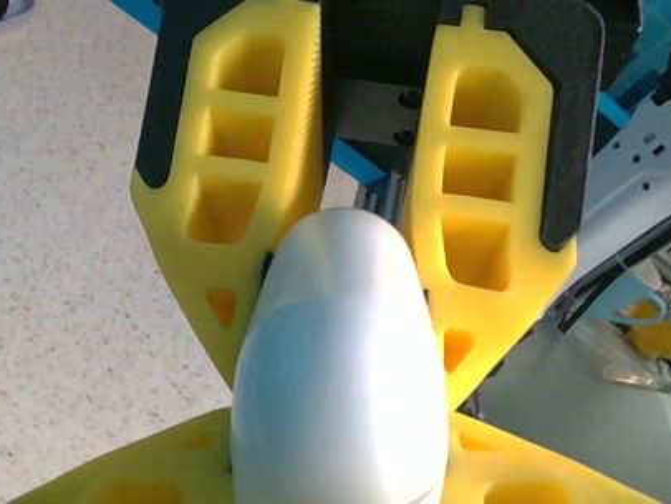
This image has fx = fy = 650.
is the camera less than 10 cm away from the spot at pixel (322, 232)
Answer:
Yes.
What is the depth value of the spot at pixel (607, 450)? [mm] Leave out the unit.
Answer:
765
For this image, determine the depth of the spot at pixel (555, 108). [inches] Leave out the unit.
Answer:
3.9
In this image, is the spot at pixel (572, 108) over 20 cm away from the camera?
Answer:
No.
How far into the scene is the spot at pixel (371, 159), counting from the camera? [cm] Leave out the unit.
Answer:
83.1
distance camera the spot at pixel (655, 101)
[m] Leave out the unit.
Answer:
0.413
